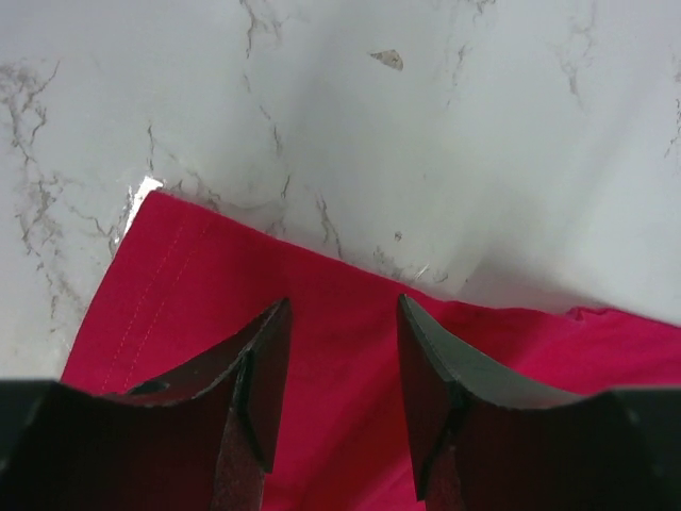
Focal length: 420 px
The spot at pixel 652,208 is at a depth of 18.5 centimetres.
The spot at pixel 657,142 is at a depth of 17.7 centimetres.
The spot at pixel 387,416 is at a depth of 17.0 centimetres.
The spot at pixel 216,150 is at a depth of 13.5 centimetres.
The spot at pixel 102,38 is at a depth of 12.0 centimetres.
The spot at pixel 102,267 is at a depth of 13.5 centimetres.
